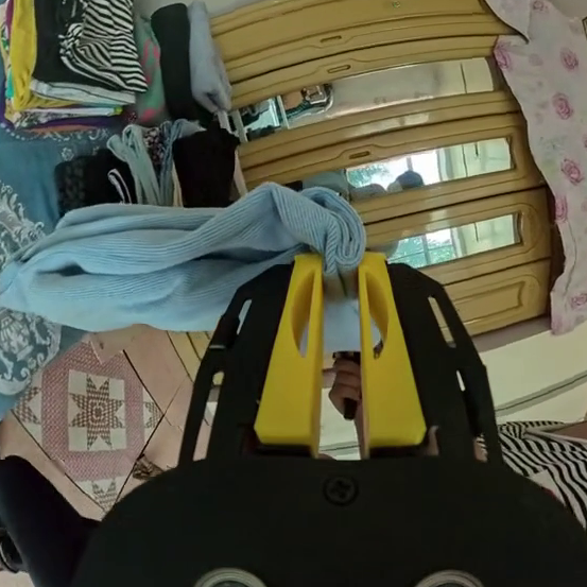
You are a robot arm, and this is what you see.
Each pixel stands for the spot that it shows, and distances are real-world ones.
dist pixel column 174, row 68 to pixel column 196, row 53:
8.4 centimetres
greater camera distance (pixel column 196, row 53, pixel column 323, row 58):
pixel column 323, row 58
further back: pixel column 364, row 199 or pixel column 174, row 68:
pixel column 364, row 199
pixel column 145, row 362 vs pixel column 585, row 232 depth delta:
51.4 centimetres
